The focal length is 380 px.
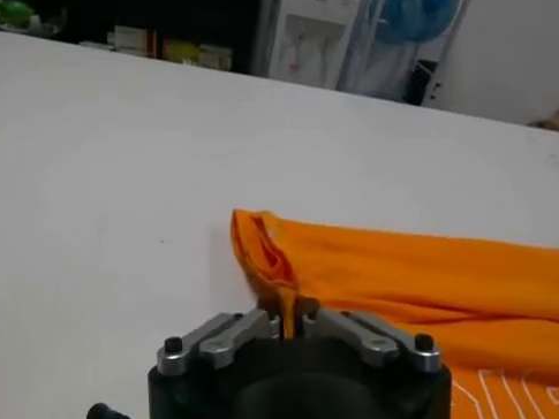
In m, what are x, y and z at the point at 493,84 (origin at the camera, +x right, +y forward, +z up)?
(1.122, 2.033, 0.654)

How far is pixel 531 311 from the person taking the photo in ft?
0.866

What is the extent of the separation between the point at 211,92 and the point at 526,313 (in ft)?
1.376

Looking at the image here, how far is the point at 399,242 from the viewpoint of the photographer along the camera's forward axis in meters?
0.285

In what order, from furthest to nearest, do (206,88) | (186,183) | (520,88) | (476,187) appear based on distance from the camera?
1. (520,88)
2. (206,88)
3. (476,187)
4. (186,183)

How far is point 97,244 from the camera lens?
236 mm

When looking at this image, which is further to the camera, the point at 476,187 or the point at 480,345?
the point at 476,187

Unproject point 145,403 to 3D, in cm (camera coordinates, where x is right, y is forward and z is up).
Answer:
(-5.9, 16.4, -8.6)

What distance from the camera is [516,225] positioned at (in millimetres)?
371

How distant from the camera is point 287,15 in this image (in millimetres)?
1418

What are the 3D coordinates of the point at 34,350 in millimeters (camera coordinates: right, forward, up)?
(-115, 172, -66)

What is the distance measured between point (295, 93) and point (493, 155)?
0.287m

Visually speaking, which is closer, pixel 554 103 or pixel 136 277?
pixel 136 277

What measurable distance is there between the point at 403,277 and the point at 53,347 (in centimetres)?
22.0

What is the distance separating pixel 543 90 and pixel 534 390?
2.337 meters

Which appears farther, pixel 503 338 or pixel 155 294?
pixel 503 338

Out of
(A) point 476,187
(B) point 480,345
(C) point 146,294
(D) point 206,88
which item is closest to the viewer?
(C) point 146,294

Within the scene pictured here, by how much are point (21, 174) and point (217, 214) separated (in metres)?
0.151

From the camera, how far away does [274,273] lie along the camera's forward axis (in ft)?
0.852

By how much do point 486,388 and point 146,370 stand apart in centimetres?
20.4

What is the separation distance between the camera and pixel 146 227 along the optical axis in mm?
260

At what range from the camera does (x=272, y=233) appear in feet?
0.871

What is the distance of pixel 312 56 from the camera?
5.024ft
